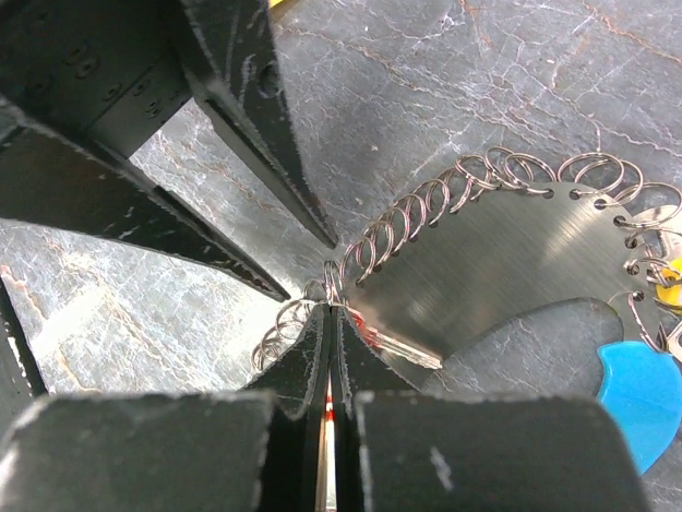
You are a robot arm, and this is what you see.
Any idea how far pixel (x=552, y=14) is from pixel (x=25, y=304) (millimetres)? 311 mm
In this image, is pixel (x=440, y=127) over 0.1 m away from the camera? yes
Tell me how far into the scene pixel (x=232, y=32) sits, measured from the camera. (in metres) 0.093 m
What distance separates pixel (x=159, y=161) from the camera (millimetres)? 231 mm
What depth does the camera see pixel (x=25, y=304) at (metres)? 0.243 m
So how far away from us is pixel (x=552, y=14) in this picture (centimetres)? 18.5 cm
